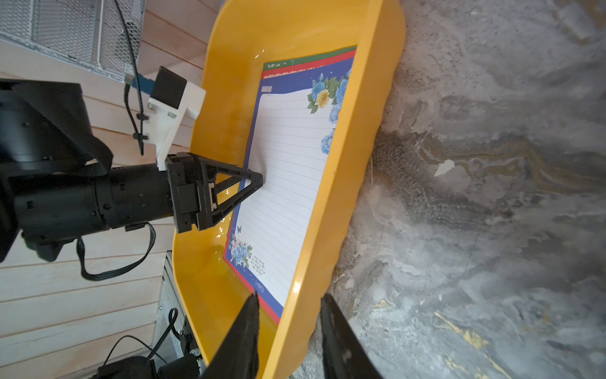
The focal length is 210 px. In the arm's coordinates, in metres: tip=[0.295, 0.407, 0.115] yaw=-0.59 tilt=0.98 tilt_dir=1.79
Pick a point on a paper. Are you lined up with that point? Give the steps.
Paper: pixel (304, 84)
Going straight down, the gripper lands at: (386, 273)
Gap right in the image ≈ -0.076 m
Gap up in the image ≈ 0.174 m
Image right, in the arm's axes = (cos(yaw), sin(yaw)) = (cos(-0.59), sin(-0.59)) = (0.831, -0.556)
Image up, in the arm's axes = (-sin(yaw), cos(yaw)) = (0.556, 0.831)
Move = gap right × image right + gap up × image up = -0.076 × (0.831, -0.556) + 0.174 × (0.556, 0.831) = (0.034, 0.187) m
New position = tip + move = (0.295, 0.407) + (0.034, 0.187) = (0.329, 0.594) m
Distance to move = √(0.034² + 0.187²) = 0.190 m
Lined up (within 0.02 m)? 0.190 ≥ 0.02, so no
